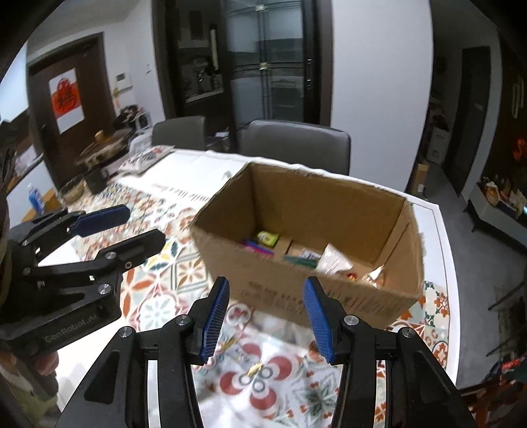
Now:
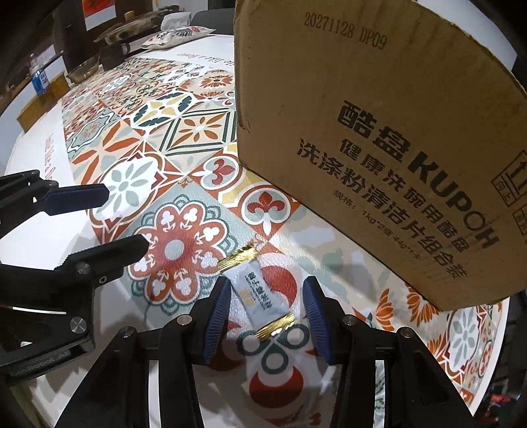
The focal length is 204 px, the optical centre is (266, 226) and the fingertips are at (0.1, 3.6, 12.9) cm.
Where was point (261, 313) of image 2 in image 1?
[245, 364]
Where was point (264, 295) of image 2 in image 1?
[245, 356]
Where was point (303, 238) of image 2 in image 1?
[260, 326]
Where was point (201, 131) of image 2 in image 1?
[192, 273]
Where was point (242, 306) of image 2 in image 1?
[237, 363]
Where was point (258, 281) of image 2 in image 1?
[240, 351]
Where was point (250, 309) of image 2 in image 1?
[240, 364]
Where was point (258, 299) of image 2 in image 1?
[242, 358]
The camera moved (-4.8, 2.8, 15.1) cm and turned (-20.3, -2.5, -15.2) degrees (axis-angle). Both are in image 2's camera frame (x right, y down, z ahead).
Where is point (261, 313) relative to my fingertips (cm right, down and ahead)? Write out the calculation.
In image 1: (245, 364)
Lens distortion: too large to triangulate
Depth ≈ 11.5 cm
Right of the camera ≈ -0.3 cm
Down from the camera ≈ 5.3 cm
Offset = (right, down, depth) − fingertips = (-0.3, 5.3, 11.5) − (0.1, 3.6, 12.9) = (-0.4, 1.7, -1.4) cm
Would the fingertips close on that exact spot? maybe
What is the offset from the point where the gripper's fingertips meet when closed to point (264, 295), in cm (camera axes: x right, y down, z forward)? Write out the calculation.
In image 1: (245, 356)
Lens distortion: too large to triangulate
Depth ≈ 11.6 cm
Right of the camera ≈ -0.1 cm
Down from the camera ≈ 4.1 cm
Offset = (right, down, depth) − fingertips = (-0.1, 4.1, 11.6) − (0.1, 3.6, 12.9) = (-0.2, 0.5, -1.3) cm
Would the fingertips close on that exact spot? yes
